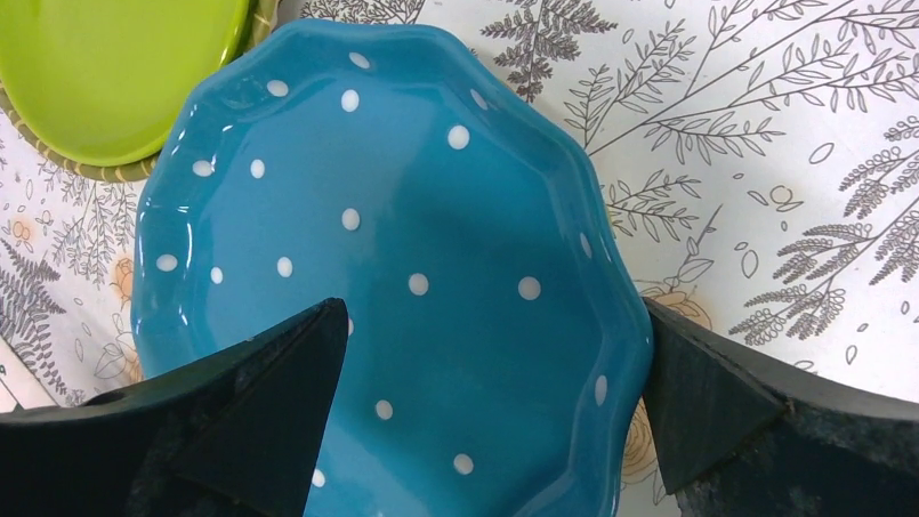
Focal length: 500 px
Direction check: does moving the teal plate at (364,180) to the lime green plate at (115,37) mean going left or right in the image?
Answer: left
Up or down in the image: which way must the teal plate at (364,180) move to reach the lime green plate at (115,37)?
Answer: up
